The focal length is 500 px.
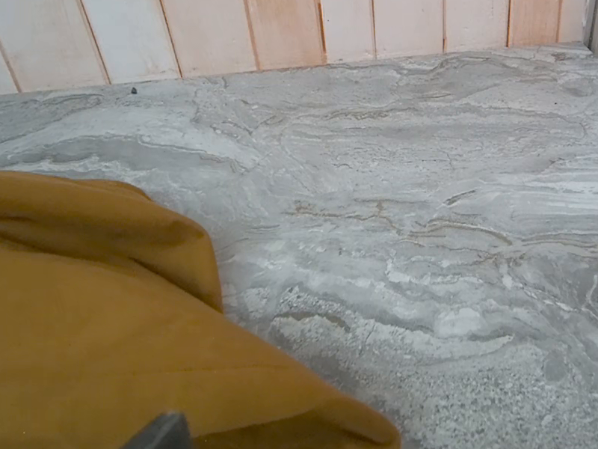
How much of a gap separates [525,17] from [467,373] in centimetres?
35.3

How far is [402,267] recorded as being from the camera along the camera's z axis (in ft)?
0.899

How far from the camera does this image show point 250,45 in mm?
485

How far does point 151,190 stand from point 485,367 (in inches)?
9.81

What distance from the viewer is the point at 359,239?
0.298 metres

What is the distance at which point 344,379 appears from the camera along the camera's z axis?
9.26 inches

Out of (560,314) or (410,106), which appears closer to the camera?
(560,314)

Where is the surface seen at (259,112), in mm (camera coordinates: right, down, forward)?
(-30, -88, 432)

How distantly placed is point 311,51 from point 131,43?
0.159 metres

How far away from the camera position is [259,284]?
289mm

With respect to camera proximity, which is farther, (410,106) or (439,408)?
(410,106)

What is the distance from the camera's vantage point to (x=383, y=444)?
0.646ft

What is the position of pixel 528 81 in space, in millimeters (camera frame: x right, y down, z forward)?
(199, -117, 399)

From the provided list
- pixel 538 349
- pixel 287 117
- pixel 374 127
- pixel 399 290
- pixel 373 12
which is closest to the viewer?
pixel 538 349

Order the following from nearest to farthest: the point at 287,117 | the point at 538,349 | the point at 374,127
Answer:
the point at 538,349 < the point at 374,127 < the point at 287,117

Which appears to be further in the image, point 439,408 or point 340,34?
point 340,34

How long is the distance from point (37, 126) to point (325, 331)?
336 mm

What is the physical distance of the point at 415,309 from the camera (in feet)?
0.829

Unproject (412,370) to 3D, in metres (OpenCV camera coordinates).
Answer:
(0.052, 0.061, 0.229)

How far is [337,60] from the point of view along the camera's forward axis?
48.0cm

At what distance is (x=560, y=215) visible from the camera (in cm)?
27.5

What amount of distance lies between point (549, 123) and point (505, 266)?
14.9 centimetres

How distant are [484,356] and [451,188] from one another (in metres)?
0.119
